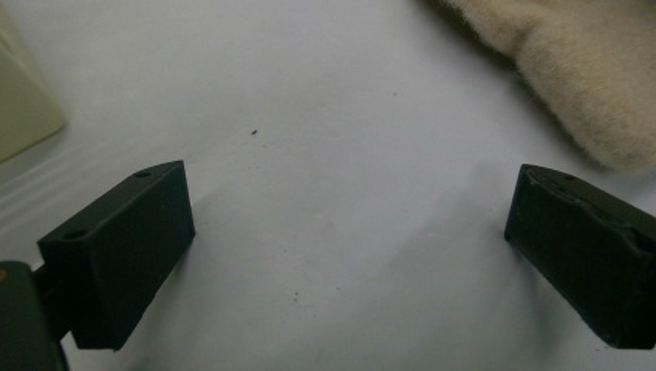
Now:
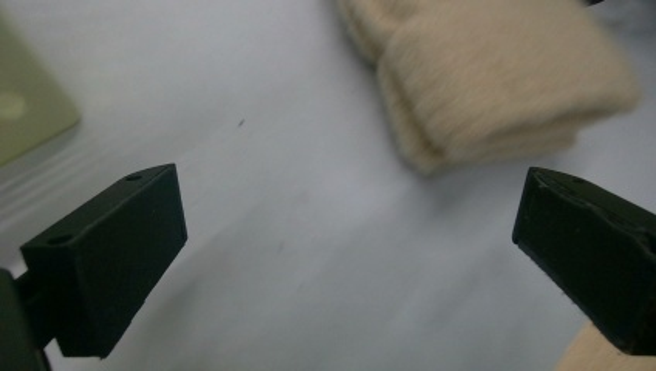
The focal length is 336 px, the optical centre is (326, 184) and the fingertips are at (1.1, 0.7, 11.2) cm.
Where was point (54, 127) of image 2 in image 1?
[35, 133]
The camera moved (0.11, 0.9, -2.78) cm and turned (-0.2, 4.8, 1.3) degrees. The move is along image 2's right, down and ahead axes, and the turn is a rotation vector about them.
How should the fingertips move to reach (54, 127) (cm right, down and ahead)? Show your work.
Match in image 1: (35, 133)
Lens distortion: small
Corrected for the turn = (35, 133) rotated by (0.2, -4.8, -1.3) degrees = (-20, 135)
Parallax in x = -20 - 54 = -74 px
Pixels from centre = -20 - 326 = -346 px
Depth = (focal length * move right - pixels from centre * move ahead) / parallax = (336 * 0.11 - (-346) * (-2.78)) / (-74) = (36.96 - 961.88) / (-74) = -924.92 / (-74) = 12.5 cm
Right of the camera = (x - centre x) * depth / focal length = (54 - 326) * 12.5 / 336 = -10.1 cm
Down from the camera = (y - centre y) * depth / focal length = (127 - 184) * 12.5 / 336 = -2.1 cm
From the fingertips = (right, down, depth) - fingertips = (-10.1, -2.1, 12.5) - (1.1, 0.7, 11.2) = (-11.2, -2.8, 1.3) cm
Would closing now pinch that exact spot? no
